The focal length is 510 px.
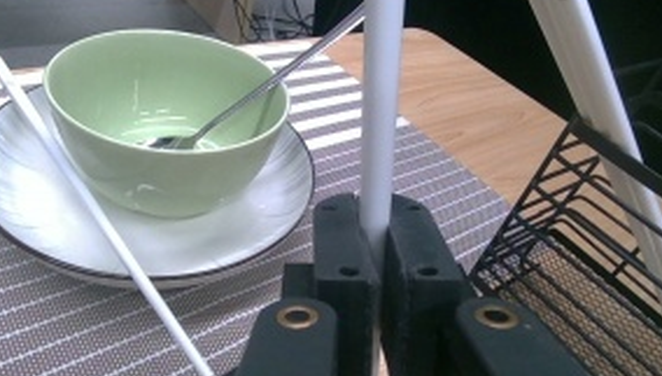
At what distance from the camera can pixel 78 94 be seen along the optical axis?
0.267m

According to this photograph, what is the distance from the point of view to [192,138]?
0.931ft

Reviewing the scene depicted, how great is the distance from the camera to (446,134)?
434 millimetres

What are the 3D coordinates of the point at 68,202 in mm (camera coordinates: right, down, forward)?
(-141, 8, 266)

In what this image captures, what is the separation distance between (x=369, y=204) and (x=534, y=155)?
0.386 meters

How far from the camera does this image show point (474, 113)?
0.476 meters

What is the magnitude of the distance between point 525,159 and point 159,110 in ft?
0.980

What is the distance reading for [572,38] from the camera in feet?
0.592

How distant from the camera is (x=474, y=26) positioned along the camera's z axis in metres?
1.160

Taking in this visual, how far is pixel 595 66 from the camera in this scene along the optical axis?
0.182 m

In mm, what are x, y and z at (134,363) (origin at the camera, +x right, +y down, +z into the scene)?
(-87, 77, 216)

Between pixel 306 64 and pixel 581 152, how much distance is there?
0.866ft

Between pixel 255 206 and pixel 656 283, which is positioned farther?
pixel 255 206

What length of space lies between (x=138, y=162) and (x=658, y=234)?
215mm

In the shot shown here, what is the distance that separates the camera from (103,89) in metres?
0.282

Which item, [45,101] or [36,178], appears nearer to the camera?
[36,178]

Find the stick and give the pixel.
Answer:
(381,78)

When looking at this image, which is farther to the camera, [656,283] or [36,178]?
[36,178]
